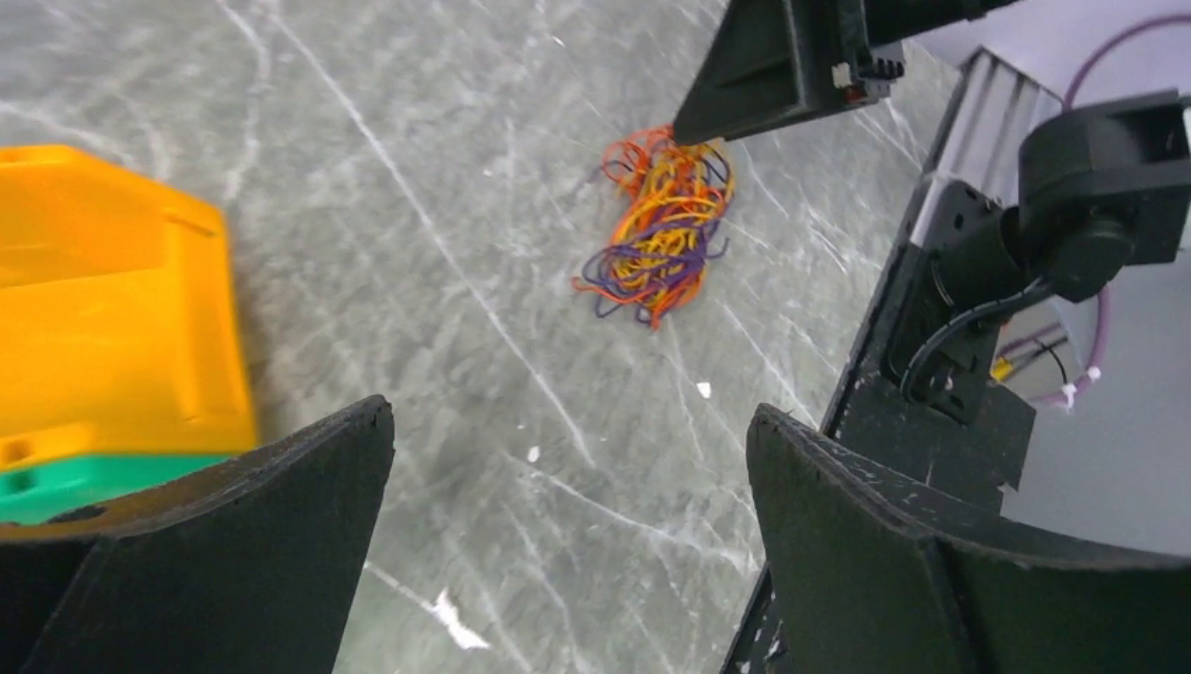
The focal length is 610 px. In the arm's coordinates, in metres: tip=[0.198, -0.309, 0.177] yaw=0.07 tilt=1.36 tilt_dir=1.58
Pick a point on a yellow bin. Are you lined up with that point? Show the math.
Yellow bin: at (121, 361)
Going straight down, the gripper lands at: (491, 523)
Offset right in the picture: about -0.172 m
Offset up in the picture: about 0.059 m
Picture right, in the arm's axes = (cos(yaw), sin(yaw)) = (cos(0.07), sin(0.07)) = (0.998, 0.070)
Picture up, in the arm's axes = (-sin(yaw), cos(yaw)) = (-0.070, 0.998)
Move = offset right * picture right + offset up * picture up = -0.172 * (0.998, 0.070) + 0.059 * (-0.070, 0.998) = (-0.176, 0.047) m
Target = tip + move = (0.198, -0.309) + (-0.176, 0.047) = (0.022, -0.262) m
Distance to move = sqrt((-0.176)^2 + 0.047^2) = 0.182 m
Lined up (within 0.02 m)? 0.182 >= 0.02, so no
